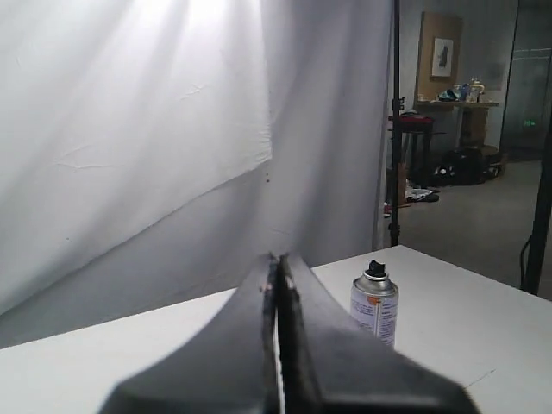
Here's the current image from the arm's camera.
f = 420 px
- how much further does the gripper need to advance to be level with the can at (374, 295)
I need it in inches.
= 13.9
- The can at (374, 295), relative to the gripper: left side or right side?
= right
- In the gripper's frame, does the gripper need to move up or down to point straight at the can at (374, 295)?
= down
